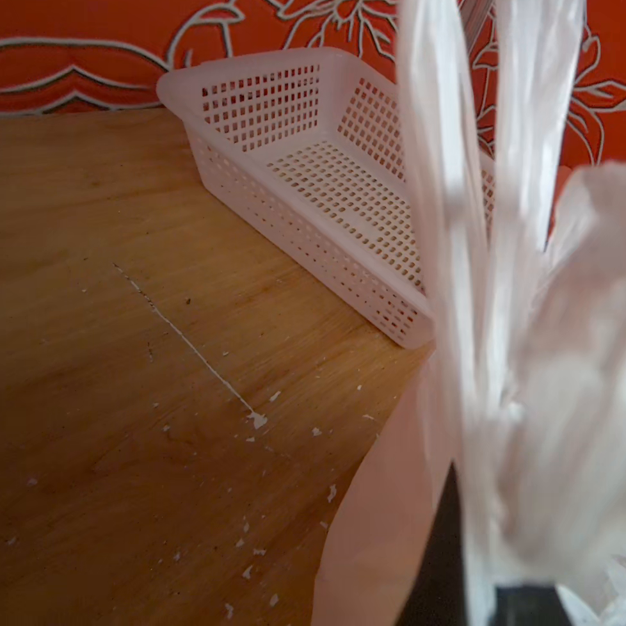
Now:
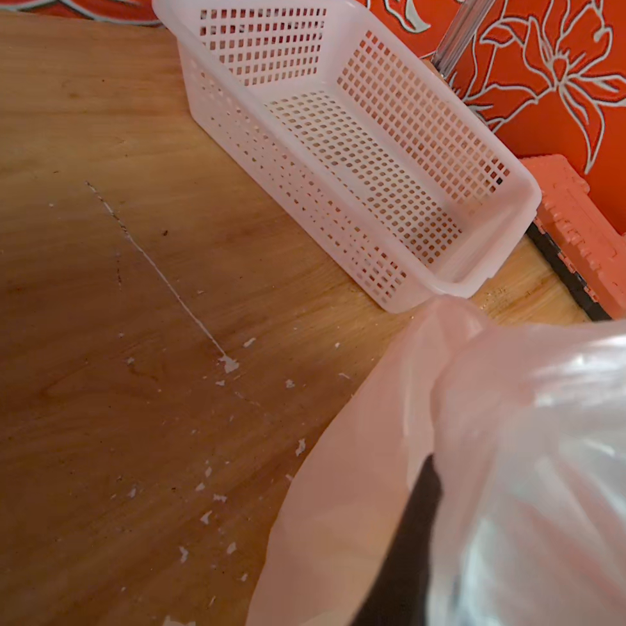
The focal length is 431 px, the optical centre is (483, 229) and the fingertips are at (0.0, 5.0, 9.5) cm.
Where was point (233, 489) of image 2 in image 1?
[271, 542]
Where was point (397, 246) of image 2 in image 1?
[403, 285]
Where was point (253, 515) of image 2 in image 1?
[292, 565]
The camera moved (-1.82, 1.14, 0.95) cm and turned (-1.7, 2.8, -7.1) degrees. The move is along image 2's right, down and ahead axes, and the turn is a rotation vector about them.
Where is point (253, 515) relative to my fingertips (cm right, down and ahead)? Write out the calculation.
Same point in image 1: (292, 565)
Lens distortion: small, but non-square pixels can throw off triangulation
Estimated depth: about 26.8 cm
Right of the camera: about -14.4 cm
Down from the camera: about 16.7 cm
From the fingertips = (right, down, depth) - fingertips = (-14.4, 16.7, 26.8) - (0.0, 5.0, 9.5) = (-14.4, 11.7, 17.3) cm
Would the fingertips close on that exact spot? no
